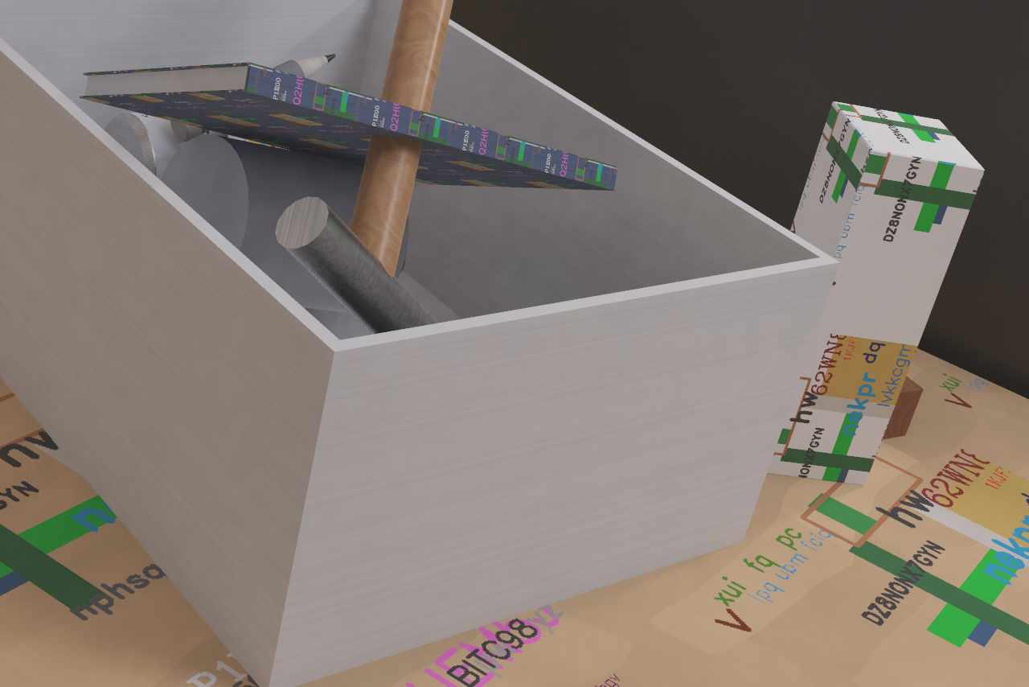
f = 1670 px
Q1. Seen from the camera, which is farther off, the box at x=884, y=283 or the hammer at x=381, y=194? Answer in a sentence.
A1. Of the box at x=884, y=283 and the hammer at x=381, y=194, the more remote from the camera is the box.

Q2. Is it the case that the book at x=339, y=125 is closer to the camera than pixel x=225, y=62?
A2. yes

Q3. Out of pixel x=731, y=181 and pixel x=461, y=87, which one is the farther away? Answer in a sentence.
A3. Of pixel x=731, y=181 and pixel x=461, y=87, the one sitting further away is pixel x=731, y=181.

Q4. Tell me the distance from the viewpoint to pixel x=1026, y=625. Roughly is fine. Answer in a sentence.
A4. Seen from the camera, pixel x=1026, y=625 lies at a depth of 89 cm.

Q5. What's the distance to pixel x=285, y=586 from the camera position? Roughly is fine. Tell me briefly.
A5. The camera is separated from pixel x=285, y=586 by 68 cm.

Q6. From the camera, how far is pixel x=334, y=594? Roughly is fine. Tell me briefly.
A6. The camera sees pixel x=334, y=594 at a depth of 70 cm.

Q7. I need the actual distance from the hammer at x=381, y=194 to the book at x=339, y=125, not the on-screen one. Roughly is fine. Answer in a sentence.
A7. The actual distance between the hammer at x=381, y=194 and the book at x=339, y=125 is close to 4 cm.

